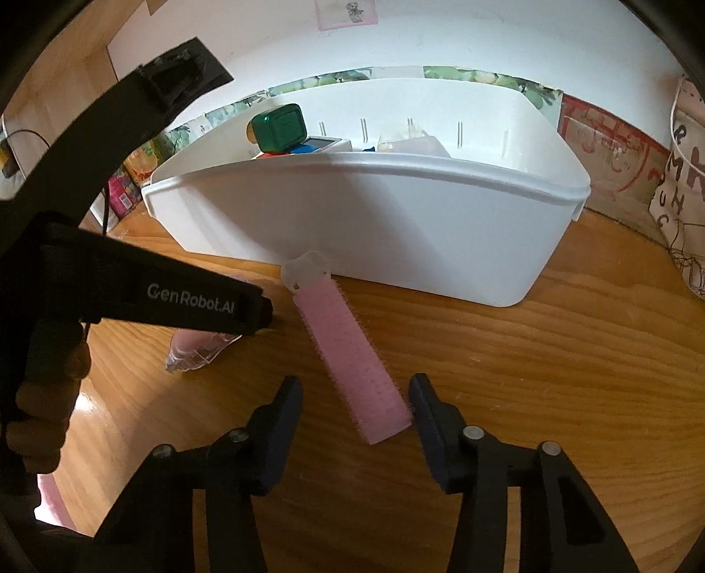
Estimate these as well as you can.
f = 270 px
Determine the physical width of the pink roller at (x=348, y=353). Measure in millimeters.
23
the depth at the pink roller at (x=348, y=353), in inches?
4.7
